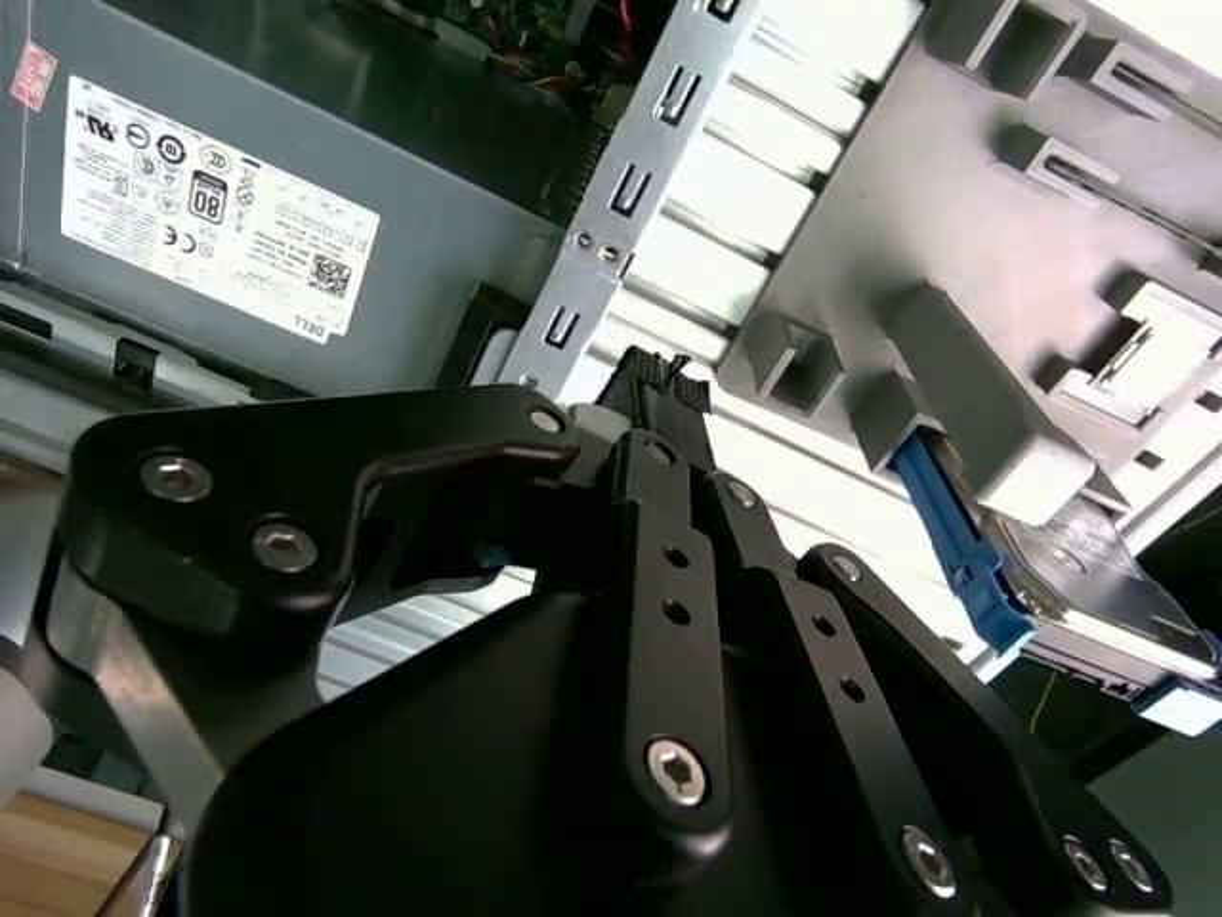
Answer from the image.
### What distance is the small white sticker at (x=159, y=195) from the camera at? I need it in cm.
Close to 19.1 centimetres.

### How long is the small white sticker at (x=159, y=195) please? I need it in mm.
Around 78 millimetres long.

